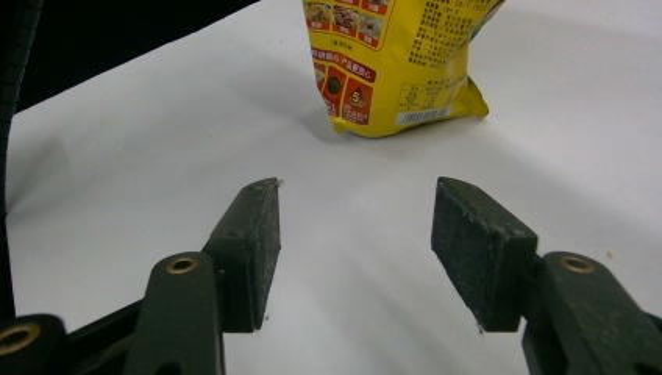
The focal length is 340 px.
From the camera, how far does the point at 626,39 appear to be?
0.231 metres

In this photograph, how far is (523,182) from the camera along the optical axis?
171mm

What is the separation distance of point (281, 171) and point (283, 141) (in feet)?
0.091

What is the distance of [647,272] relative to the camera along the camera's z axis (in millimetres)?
132

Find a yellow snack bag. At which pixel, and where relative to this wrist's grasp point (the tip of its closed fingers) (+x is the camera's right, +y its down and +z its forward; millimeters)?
[394, 58], offset (21, -67, 47)

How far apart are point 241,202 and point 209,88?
0.237 m

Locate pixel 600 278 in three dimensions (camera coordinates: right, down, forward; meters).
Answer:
(0.050, 0.017, 0.062)

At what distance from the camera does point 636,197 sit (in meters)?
0.153

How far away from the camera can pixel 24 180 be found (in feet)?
0.832

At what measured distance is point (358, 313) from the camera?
14.3cm

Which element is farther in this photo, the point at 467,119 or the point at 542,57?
the point at 542,57

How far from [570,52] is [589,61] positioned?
0.62 inches

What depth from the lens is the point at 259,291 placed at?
0.246 feet

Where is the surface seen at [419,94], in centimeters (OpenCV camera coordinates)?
(4.5, -4.7, 17.2)

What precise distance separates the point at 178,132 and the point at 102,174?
60mm

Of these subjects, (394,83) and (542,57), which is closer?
(394,83)

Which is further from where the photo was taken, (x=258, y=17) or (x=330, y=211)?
(x=258, y=17)

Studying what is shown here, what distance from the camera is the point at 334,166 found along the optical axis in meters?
0.203
